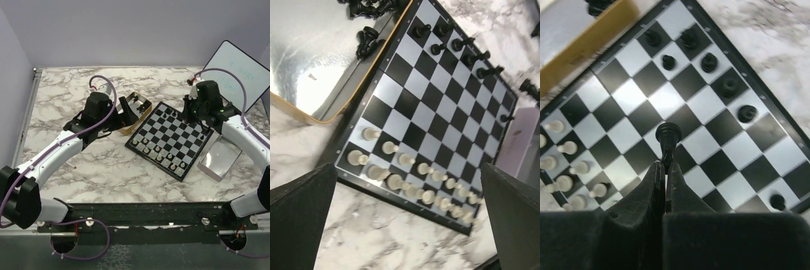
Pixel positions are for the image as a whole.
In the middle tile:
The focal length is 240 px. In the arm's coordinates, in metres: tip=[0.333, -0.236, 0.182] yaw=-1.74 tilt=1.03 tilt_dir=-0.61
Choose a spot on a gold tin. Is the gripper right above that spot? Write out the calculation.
Gold tin: at (280, 62)
Spot straight below the gripper: (333, 156)
Offset right in the picture ≈ -0.052 m
Offset up in the picture ≈ 0.099 m
Picture right, in the arm's axes = (cos(yaw), sin(yaw)) = (cos(-1.74), sin(-1.74)) = (-0.168, -0.986)
Picture up, in the arm's axes = (-sin(yaw), cos(yaw)) = (0.986, -0.168)
Move = offset right × picture right + offset up × picture up = -0.052 × (-0.168, -0.986) + 0.099 × (0.986, -0.168) = (0.106, 0.035) m
Target = tip + move = (0.333, -0.236) + (0.106, 0.035) = (0.439, -0.201) m
Distance to move = √(0.106² + 0.035²) = 0.112 m
Lined up (within 0.02 m)? 0.112 ≥ 0.02, so no
